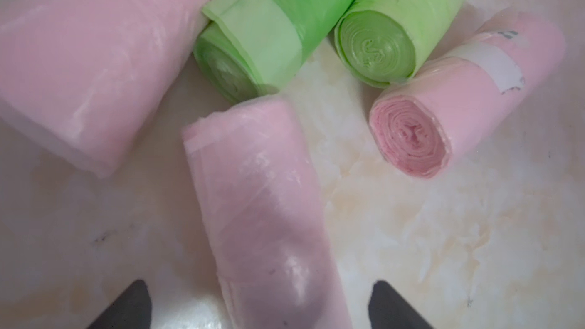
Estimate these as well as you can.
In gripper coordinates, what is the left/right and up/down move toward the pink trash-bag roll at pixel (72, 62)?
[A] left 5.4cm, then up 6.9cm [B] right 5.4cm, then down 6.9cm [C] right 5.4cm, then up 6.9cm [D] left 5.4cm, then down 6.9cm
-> A
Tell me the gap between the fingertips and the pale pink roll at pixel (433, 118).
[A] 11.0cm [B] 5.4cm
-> A
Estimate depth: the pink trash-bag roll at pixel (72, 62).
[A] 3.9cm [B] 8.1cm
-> B
